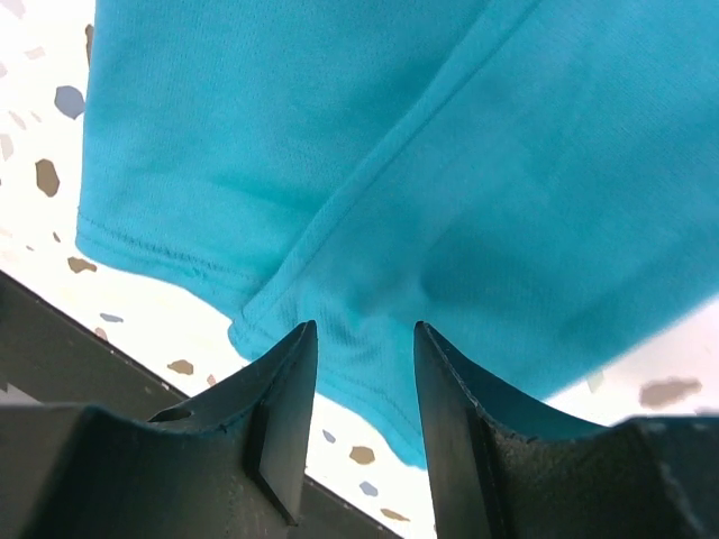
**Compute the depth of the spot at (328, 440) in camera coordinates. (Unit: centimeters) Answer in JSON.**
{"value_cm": 24.2}

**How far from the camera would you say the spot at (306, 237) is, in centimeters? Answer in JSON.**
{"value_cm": 15.7}

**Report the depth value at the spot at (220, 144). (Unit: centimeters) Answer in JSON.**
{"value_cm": 14.8}

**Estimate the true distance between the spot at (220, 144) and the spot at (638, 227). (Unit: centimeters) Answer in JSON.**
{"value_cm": 13.3}

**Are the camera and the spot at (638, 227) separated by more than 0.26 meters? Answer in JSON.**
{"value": false}

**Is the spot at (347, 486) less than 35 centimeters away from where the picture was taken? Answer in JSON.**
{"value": true}

